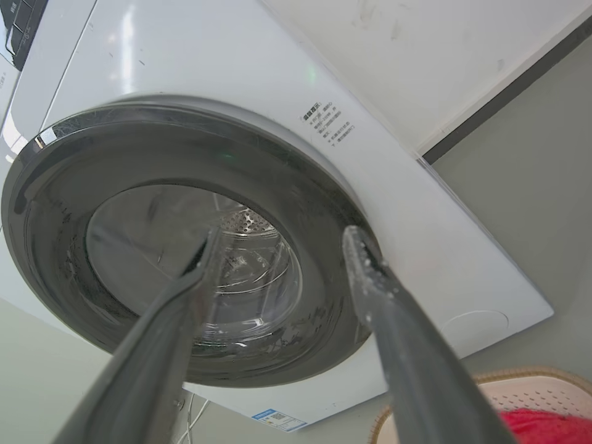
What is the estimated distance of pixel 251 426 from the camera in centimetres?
89.5

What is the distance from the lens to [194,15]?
25.7 centimetres

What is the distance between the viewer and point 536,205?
0.643 meters

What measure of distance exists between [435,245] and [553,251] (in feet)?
1.102

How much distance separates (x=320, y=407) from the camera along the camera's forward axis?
671 mm

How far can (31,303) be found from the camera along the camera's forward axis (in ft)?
1.552

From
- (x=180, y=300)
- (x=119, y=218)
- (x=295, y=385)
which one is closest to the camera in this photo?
(x=180, y=300)

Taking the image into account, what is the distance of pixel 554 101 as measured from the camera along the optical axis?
0.756 meters

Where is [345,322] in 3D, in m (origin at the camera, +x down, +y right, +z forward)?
(0.135, 0.066, 0.414)

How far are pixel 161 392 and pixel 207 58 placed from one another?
0.289 m

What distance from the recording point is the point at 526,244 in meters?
0.612

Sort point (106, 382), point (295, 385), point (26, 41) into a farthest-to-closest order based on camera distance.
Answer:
1. point (295, 385)
2. point (26, 41)
3. point (106, 382)

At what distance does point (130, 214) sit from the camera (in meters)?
0.407

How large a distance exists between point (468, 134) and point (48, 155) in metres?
1.025

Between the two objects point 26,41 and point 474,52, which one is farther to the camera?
point 474,52

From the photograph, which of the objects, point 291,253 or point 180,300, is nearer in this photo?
point 180,300

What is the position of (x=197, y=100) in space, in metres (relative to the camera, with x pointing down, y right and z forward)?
(-0.121, -0.098, 0.296)

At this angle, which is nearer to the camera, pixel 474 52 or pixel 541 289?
pixel 541 289

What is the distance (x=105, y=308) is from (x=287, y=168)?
0.395 meters

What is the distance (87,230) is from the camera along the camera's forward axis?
1.247 feet

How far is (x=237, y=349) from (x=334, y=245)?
0.293 metres

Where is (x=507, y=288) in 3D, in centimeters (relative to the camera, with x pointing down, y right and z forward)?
(9.6, 30.5, 45.1)

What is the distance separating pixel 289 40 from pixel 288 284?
31.5 centimetres
